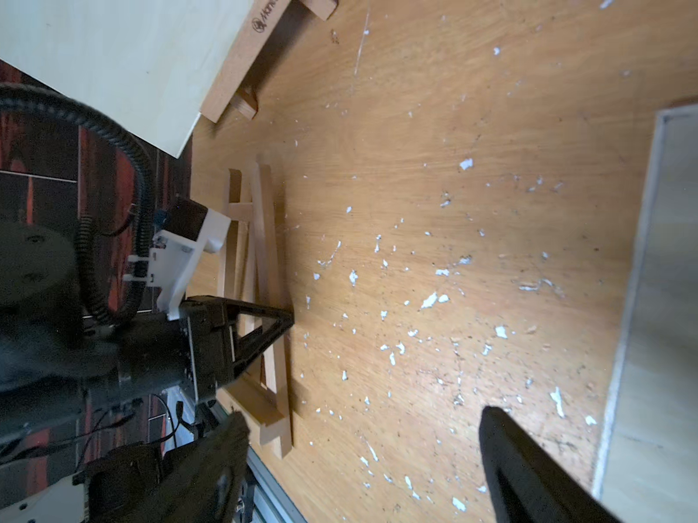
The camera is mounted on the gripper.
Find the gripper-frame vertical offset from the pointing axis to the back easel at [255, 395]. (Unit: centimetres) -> down by 17.4 cm
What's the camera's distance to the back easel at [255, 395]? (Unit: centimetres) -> 31.5 cm
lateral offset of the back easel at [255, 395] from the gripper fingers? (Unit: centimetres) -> left by 10.9 cm
